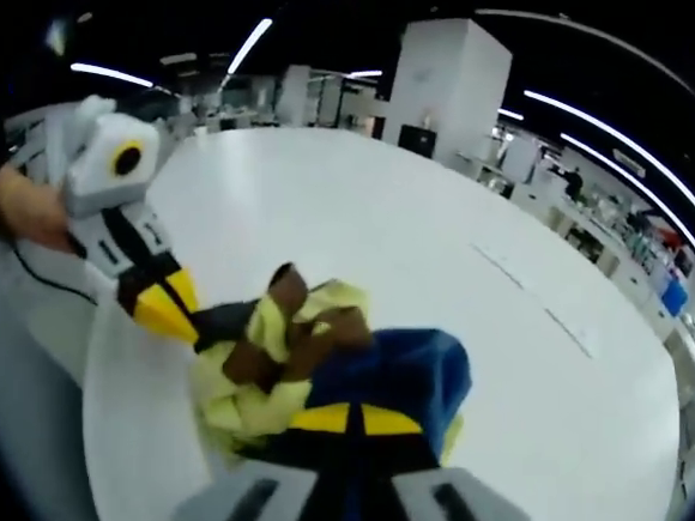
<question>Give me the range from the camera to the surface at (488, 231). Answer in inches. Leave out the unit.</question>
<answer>19.8</answer>
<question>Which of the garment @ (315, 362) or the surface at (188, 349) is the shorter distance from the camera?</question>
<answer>garment @ (315, 362)</answer>
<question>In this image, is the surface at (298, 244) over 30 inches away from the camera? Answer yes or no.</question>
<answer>no</answer>
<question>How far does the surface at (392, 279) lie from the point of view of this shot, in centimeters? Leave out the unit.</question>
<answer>29.5</answer>
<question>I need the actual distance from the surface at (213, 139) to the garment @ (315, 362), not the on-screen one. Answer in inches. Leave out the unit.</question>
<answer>54.2</answer>
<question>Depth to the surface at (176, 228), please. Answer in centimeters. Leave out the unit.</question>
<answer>32.5</answer>
